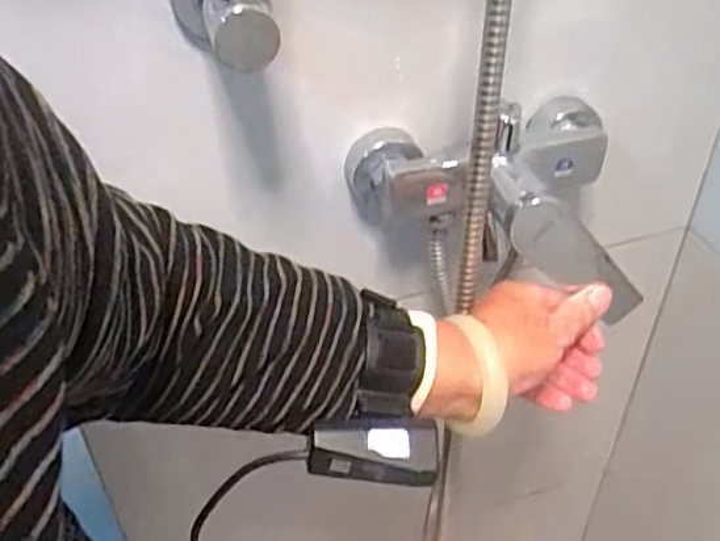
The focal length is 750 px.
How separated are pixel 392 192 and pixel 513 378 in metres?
0.17

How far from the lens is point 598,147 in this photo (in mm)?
542

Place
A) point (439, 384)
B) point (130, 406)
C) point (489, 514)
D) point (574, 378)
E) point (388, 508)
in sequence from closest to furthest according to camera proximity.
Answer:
point (130, 406) → point (439, 384) → point (574, 378) → point (388, 508) → point (489, 514)

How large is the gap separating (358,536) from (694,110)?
602 mm

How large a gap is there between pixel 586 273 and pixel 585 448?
0.55m

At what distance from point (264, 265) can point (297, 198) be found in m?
0.17

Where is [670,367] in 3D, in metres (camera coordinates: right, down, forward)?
(0.357, 0.111, 0.862)

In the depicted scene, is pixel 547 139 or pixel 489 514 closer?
pixel 547 139

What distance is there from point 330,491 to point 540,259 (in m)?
0.45

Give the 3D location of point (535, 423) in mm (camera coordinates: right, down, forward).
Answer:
(235, 205, 1004)

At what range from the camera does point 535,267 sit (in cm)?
50.2

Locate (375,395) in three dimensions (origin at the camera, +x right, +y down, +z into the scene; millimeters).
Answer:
(8, 68, 407)

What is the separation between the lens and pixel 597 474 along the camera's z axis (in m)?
0.99

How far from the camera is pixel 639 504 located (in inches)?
38.29

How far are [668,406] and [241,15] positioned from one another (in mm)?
726

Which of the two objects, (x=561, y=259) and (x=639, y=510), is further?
(x=639, y=510)

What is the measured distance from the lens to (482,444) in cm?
106.2

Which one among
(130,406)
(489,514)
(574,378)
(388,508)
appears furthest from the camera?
(489,514)

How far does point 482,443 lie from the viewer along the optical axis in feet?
3.46

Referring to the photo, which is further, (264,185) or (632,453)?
(632,453)

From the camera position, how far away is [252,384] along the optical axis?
1.253 ft

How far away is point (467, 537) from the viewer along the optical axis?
3.667 feet

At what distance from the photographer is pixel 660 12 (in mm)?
593
